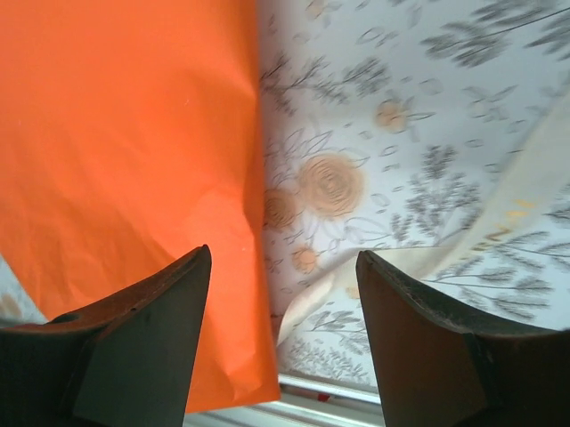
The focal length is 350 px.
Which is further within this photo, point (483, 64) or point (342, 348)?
point (342, 348)

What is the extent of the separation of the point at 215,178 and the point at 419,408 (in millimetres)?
153

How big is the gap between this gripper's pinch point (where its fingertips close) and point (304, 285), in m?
0.098

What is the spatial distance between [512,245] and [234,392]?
201mm

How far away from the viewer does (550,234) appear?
0.166 m

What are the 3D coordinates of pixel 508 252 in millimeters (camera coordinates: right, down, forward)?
(113, 20, 177)

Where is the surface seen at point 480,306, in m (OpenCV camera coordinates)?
(0.108, 0.053, 0.193)

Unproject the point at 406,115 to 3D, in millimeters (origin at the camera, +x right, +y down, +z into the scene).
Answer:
(60, -49, 175)

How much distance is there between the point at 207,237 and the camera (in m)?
0.213

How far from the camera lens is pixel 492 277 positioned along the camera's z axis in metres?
0.185

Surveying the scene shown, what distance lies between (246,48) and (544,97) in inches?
5.37

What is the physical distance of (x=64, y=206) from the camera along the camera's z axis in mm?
244

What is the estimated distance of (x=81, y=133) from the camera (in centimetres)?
22.0

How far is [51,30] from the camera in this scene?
0.204 meters

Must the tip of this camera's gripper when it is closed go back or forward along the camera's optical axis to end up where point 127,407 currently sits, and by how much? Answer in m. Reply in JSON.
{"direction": "back", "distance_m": 0.074}

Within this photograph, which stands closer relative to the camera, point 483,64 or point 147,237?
point 483,64

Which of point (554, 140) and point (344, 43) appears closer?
point (554, 140)

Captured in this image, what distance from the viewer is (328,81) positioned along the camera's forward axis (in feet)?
0.610

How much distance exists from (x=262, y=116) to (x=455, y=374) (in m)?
0.176

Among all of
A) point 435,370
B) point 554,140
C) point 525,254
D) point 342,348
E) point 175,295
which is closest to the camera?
point 435,370

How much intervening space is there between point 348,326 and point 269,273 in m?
0.066

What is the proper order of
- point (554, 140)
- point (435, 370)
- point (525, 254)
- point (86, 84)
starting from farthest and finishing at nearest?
point (86, 84) > point (525, 254) > point (554, 140) > point (435, 370)

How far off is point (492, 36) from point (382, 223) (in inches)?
4.06

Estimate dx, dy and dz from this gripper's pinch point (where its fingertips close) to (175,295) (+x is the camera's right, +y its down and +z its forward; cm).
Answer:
(-3.1, 0.6, -4.6)

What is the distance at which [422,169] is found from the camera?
0.181 m

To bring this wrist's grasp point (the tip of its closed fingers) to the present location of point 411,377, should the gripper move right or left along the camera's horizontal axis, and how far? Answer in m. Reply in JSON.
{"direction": "right", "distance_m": 0.032}

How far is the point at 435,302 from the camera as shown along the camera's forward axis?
0.089m
